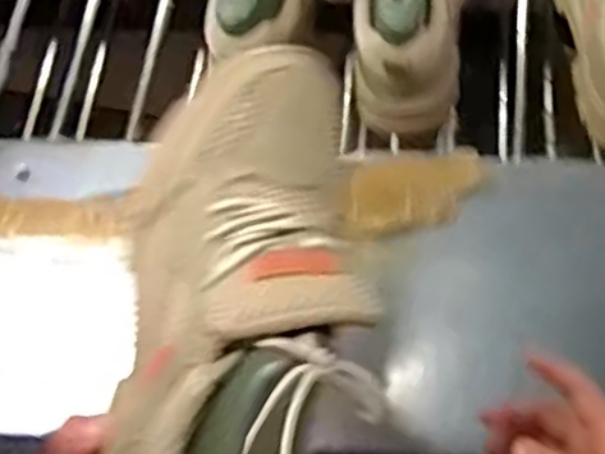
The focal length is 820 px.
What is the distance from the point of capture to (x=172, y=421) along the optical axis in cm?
39.8

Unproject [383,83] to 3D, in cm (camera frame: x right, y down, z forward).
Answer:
(6.6, -11.6, 65.9)

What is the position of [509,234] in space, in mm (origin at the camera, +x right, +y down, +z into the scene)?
(170, 7, 660)

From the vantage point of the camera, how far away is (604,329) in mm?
635

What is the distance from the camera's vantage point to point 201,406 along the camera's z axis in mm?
391

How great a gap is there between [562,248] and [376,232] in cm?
15.2

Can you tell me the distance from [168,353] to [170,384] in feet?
0.05

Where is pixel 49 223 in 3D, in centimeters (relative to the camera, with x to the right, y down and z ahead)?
(-20.5, -0.5, 73.2)

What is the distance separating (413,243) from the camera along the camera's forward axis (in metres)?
0.67

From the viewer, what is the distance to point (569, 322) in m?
0.64

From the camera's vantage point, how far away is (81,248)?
720 millimetres

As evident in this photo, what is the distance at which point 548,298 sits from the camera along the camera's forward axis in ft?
2.13

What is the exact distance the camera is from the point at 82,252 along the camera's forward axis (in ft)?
2.36

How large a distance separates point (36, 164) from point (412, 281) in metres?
0.34

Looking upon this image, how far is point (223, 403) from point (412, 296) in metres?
0.31

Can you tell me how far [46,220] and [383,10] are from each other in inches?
13.02

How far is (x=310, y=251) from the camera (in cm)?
40.3

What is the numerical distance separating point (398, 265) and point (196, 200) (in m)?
0.27
